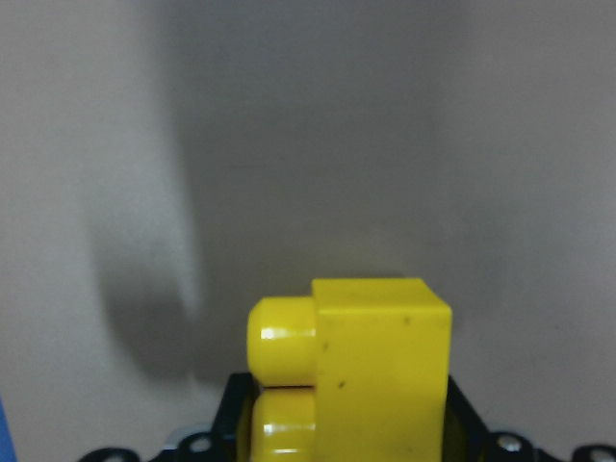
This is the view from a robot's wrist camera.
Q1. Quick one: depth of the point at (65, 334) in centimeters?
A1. Maybe 14.4cm.

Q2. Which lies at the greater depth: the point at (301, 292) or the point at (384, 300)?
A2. the point at (301, 292)

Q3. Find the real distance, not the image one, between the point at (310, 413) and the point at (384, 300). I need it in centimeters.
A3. Around 4.1cm, point to point.

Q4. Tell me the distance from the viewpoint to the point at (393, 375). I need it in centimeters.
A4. That's 12.5cm.

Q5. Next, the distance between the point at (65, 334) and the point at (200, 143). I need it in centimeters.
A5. They're about 7.6cm apart.

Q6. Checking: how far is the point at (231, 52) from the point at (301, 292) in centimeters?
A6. It's about 7.9cm.

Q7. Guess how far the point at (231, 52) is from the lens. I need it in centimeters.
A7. Looks like 13.4cm.

